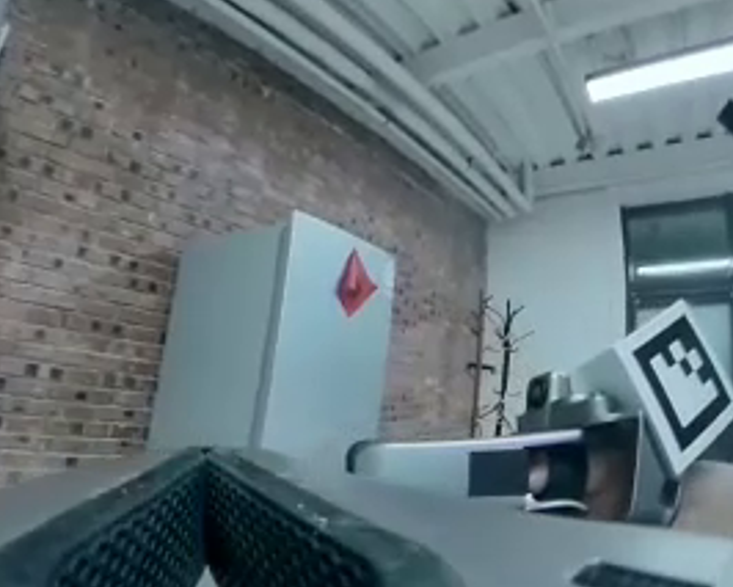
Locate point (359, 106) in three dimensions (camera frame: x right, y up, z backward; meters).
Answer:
(0.010, 0.978, -2.138)

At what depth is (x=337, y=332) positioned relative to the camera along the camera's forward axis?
1.172 metres

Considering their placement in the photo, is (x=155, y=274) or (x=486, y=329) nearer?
(x=155, y=274)

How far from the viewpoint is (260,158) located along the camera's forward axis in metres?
1.731

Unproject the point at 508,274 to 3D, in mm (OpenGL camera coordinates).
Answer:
(1238, 154, -3849)

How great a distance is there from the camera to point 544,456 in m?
0.185

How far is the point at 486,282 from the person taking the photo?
3931mm

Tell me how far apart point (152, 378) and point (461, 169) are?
2383mm

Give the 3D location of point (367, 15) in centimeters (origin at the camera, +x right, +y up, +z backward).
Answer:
(10.4, 142.3, -197.4)

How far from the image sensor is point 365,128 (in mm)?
2422

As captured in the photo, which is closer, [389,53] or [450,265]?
[389,53]

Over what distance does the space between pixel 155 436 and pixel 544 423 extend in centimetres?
128.7

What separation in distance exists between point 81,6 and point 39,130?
535 millimetres

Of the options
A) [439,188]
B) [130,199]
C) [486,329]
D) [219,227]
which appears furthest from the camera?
[486,329]

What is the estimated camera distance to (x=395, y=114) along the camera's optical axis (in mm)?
2234

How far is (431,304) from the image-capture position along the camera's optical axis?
3.031m

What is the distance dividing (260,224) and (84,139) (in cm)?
82.5

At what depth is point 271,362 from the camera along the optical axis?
0.985 m

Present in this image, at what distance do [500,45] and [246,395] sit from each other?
6.658 feet

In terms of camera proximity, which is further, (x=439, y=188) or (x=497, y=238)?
(x=497, y=238)

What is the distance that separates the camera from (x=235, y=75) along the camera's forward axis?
5.311 ft

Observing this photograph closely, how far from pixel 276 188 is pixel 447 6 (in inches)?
50.57

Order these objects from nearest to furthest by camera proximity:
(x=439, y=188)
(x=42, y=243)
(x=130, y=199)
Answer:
1. (x=42, y=243)
2. (x=130, y=199)
3. (x=439, y=188)
